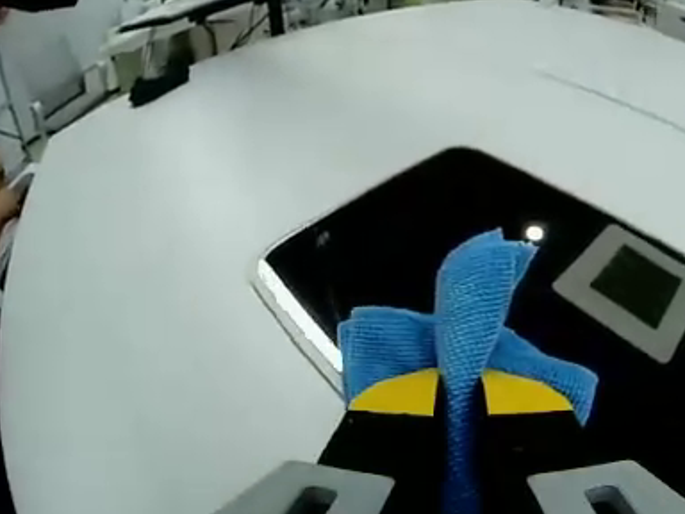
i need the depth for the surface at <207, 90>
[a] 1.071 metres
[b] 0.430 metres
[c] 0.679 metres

b

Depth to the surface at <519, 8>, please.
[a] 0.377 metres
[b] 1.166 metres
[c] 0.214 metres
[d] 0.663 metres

d

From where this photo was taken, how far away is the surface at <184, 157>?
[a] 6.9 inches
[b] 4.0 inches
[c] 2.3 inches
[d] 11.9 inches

d

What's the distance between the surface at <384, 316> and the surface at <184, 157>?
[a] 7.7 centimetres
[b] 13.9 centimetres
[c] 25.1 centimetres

c

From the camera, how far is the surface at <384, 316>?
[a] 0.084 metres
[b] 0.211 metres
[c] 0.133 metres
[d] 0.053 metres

c

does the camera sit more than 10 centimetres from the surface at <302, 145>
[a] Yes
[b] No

a

